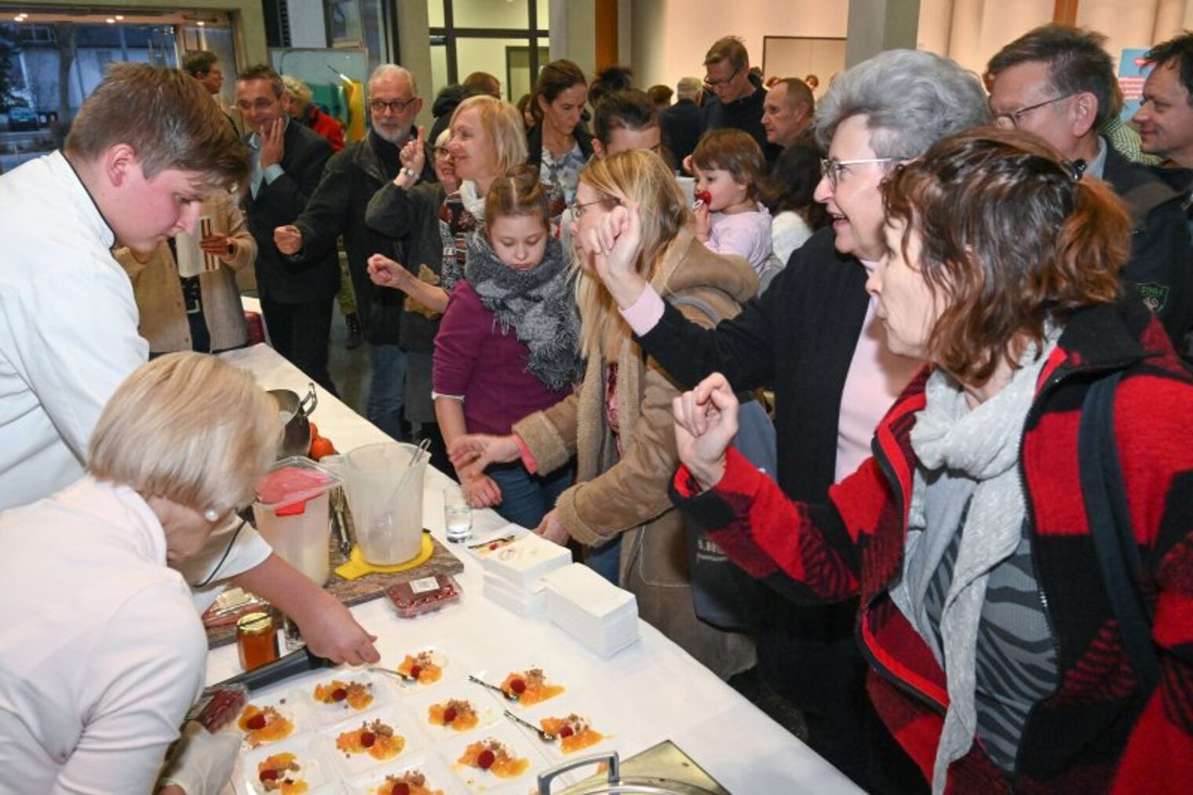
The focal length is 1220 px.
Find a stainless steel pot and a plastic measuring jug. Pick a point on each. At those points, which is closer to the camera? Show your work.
Stainless steel pot: at (638, 774), depth ≈ 140.8 cm
Plastic measuring jug: at (297, 515), depth ≈ 179.4 cm
Depths: 140.8 < 179.4
Answer: stainless steel pot
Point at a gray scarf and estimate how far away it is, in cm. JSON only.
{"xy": [981, 531], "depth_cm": 131.0}
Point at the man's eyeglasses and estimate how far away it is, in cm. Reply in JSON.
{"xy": [1023, 111], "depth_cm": 234.1}
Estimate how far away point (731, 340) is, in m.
1.905
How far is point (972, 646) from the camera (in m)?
1.331
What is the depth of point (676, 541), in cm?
207.0
